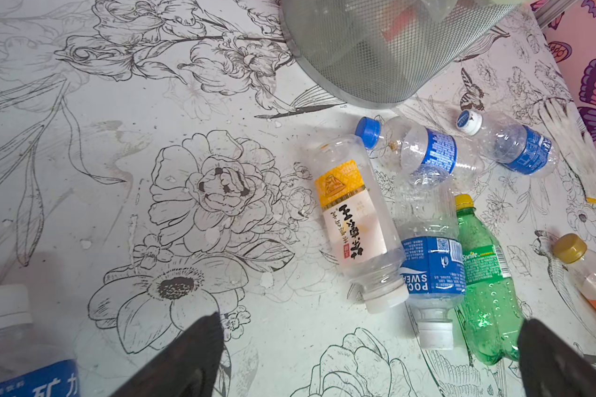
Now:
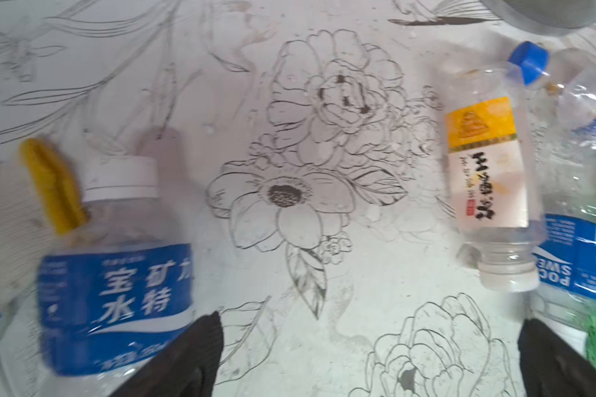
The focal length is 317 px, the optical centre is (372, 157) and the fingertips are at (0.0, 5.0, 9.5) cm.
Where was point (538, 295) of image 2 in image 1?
[415, 307]
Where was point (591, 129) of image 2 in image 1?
[420, 170]
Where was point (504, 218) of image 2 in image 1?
[370, 251]
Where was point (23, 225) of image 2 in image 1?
out of view
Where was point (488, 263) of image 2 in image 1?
[368, 292]
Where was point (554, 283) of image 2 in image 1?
[419, 291]
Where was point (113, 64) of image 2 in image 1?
out of view
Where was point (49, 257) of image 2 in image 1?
out of view
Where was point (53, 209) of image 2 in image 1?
out of view
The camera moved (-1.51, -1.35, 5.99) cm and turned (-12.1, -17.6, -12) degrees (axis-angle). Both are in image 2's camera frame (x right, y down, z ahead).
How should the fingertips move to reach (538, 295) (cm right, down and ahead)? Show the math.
Match in image 1: (415, 307)
Lens distortion: small
Corrected for the turn = (415, 307) rotated by (12.1, 17.6, 12) degrees = (487, 255)
Shift in x = 487 - 538 = -51 px
Pixels from centre = 487 - 372 = 115 px
Depth = (focal length · move right - pixels from centre · move ahead) / shift = (317 · (-1.51) - 115 · 5.99) / (-51) = (-478.67 - 688.85) / (-51) = -1167.52 / (-51) = 22.9 cm
Right of the camera ≈ 12.1 cm
Down from the camera ≈ 9.4 cm
Offset = (right, down, depth) - fingertips = (12.1, 9.4, 22.9) - (0.0, 5.0, 9.5) = (12.1, 4.4, 13.4) cm
Between the fingers? no
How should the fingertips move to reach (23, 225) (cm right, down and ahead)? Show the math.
Match in image 1: out of view, so can't triangulate
Estimated depth ≈ 17.4 cm
Right of the camera ≈ -19.2 cm
Down from the camera ≈ 3.5 cm
Offset = (right, down, depth) - fingertips = (-19.2, 3.5, 17.4) - (0.0, 5.0, 9.5) = (-19.2, -1.5, 7.9) cm
Between the fingers? no
